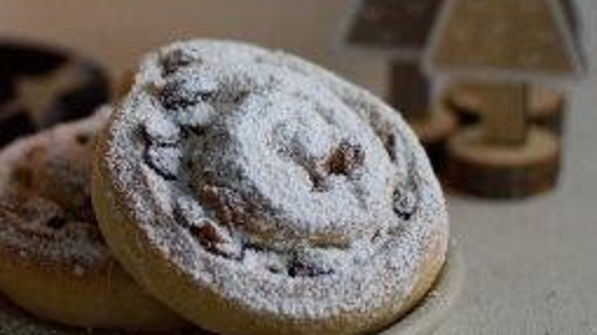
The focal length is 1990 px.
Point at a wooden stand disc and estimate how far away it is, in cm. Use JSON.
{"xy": [502, 165], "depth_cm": 72.1}
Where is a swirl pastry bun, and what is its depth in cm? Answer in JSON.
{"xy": [265, 195], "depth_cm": 59.6}
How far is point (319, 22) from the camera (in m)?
0.851
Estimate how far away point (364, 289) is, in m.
0.588
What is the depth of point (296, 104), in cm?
62.7
